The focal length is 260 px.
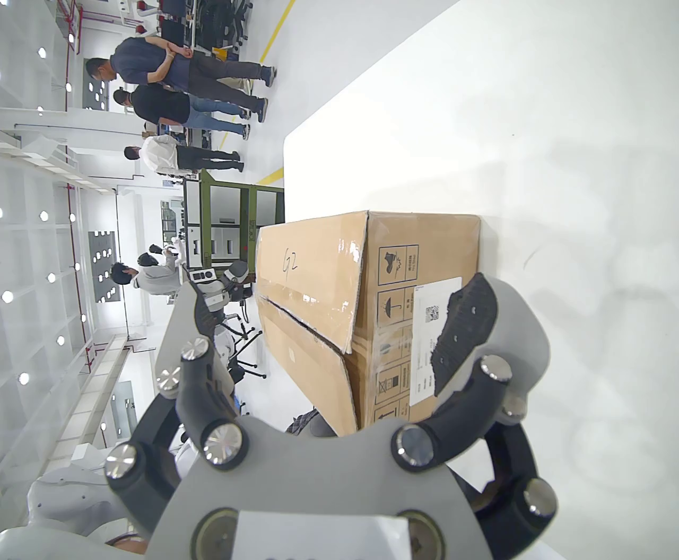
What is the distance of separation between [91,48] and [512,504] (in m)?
8.284

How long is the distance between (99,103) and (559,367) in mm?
7885

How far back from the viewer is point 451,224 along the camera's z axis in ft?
0.794

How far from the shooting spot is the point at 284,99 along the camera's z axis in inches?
97.26

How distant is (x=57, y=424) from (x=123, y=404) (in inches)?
42.73

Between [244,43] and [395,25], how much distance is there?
3.298m

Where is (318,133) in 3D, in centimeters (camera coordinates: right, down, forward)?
(-2.7, -32.9, 58.5)

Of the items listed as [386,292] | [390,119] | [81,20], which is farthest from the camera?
[81,20]

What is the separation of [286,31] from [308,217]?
2843 millimetres

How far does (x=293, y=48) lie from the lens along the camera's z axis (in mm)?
2248

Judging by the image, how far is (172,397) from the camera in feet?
0.254

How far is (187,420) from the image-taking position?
0.064 m

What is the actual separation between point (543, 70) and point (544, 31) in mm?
35

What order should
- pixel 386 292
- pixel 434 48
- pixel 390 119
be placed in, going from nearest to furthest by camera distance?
pixel 386 292
pixel 434 48
pixel 390 119

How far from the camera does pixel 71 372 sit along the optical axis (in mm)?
4870

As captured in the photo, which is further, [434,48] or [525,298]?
[434,48]

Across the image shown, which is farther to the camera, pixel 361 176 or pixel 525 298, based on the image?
pixel 361 176

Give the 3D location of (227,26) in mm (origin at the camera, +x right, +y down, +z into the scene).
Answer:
(-1380, -3380, 3205)

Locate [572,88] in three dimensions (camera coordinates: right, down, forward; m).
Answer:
(0.206, -0.156, 0.188)

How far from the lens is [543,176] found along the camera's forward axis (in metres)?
0.218

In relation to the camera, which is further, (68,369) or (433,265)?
(68,369)

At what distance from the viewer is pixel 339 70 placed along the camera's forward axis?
66.13 inches

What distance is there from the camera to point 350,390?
218 mm
